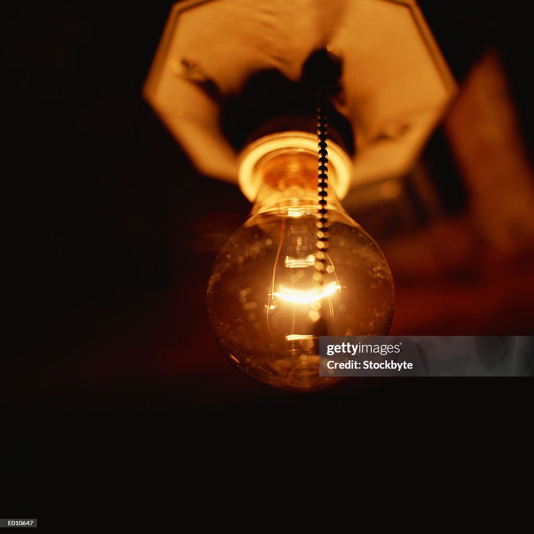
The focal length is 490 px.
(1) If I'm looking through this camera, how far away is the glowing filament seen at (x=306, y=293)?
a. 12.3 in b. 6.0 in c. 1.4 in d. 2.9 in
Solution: b. 6.0 in
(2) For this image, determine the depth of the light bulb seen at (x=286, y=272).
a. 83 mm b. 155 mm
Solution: b. 155 mm
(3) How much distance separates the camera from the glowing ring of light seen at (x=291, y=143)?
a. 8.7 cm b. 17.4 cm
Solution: b. 17.4 cm
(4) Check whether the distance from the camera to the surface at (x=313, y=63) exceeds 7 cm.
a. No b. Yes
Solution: b. Yes
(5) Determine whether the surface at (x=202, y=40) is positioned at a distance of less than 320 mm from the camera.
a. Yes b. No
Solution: a. Yes
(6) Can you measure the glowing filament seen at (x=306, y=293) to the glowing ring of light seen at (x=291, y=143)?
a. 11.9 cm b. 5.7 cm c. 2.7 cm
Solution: b. 5.7 cm
